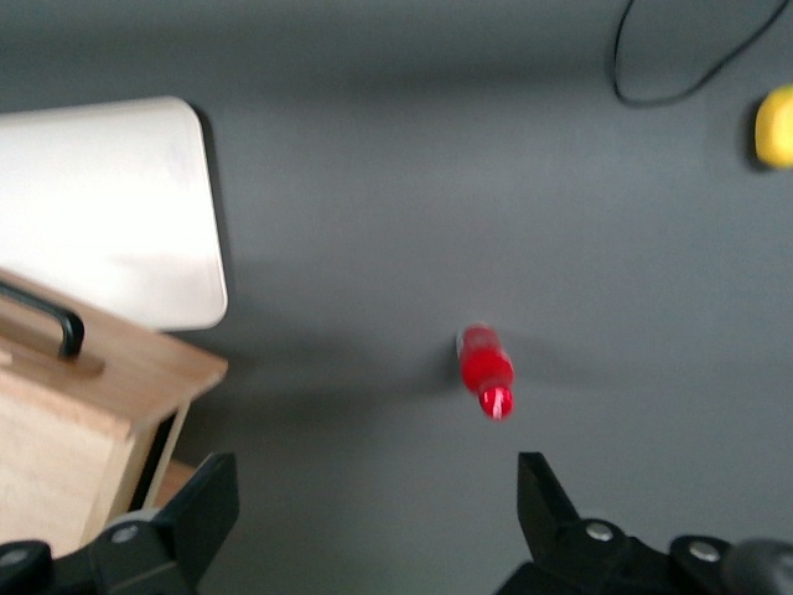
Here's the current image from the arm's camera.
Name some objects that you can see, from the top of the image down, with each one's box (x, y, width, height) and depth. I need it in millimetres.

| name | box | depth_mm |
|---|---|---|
| black cable | [610, 0, 181, 108] | 527 |
| red bottle | [457, 324, 57, 96] | 446 |

